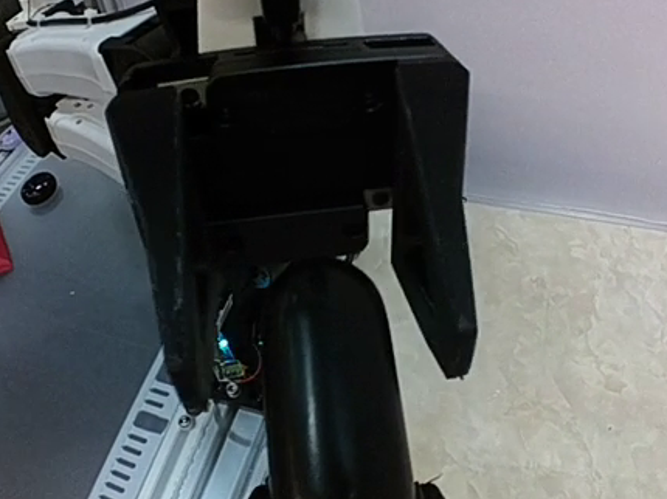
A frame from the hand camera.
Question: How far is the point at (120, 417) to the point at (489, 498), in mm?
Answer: 291 millimeters

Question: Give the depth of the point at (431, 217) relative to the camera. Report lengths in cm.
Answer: 11.1 centimeters

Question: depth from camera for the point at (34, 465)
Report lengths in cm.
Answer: 36.8 centimeters

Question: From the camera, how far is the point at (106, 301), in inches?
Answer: 18.8 inches

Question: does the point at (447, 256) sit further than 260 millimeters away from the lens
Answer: No

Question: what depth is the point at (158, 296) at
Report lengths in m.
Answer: 0.100 meters

